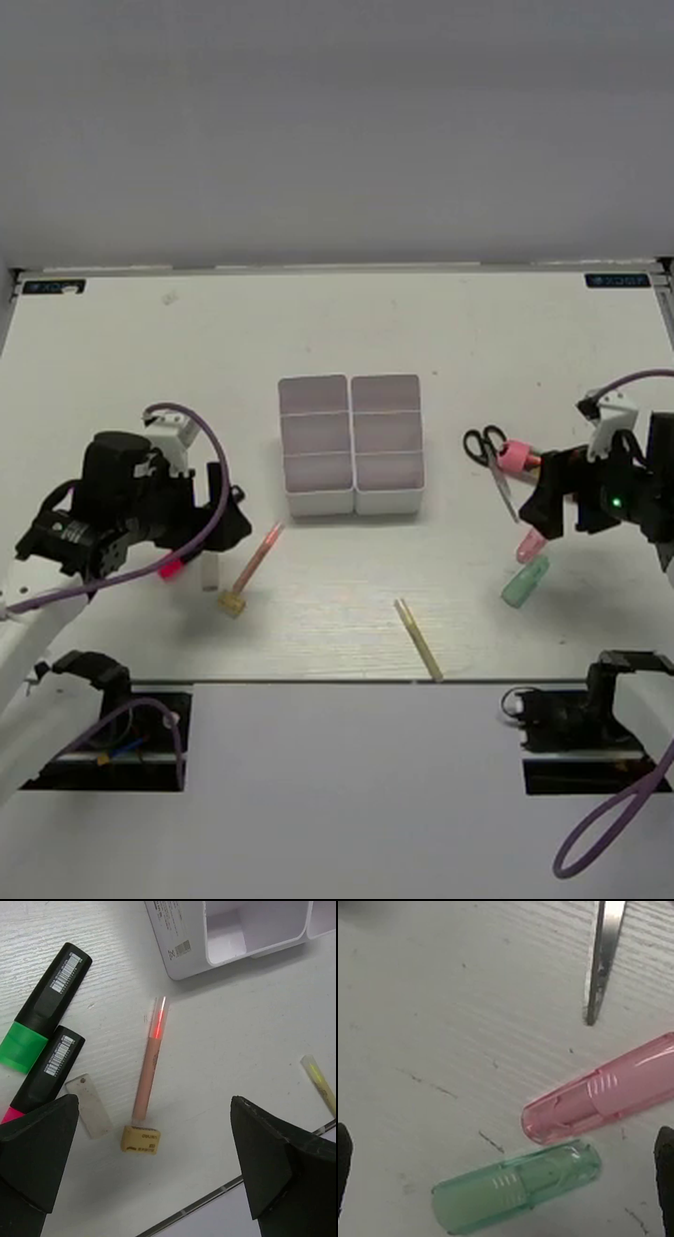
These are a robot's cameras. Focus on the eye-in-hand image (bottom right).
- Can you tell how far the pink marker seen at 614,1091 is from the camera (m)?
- Approximately 0.249 meters.
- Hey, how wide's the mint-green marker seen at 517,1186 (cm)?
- Approximately 2.6 centimeters.
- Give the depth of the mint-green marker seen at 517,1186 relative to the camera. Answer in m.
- Approximately 0.261 meters.
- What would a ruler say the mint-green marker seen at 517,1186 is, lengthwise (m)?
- Approximately 0.087 meters.
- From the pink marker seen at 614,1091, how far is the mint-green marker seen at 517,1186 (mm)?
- Approximately 65 millimeters.
